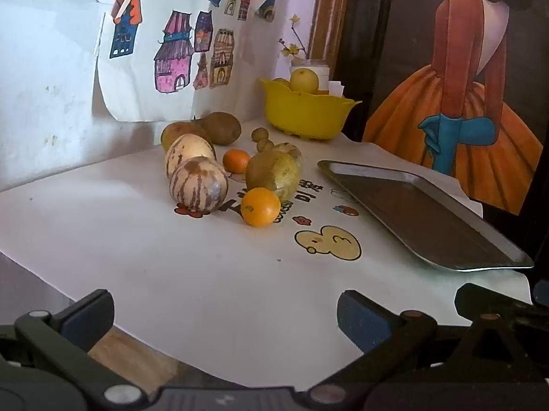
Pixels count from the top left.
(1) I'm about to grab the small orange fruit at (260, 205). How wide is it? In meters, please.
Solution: 0.033 meters.
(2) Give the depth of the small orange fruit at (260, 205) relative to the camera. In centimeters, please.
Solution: 28.9 centimeters.
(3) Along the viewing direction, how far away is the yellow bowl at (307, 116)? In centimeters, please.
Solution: 64.7 centimeters.
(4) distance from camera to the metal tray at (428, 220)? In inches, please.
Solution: 15.4 inches.
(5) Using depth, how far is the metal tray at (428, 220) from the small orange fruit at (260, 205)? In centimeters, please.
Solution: 25.0 centimeters.
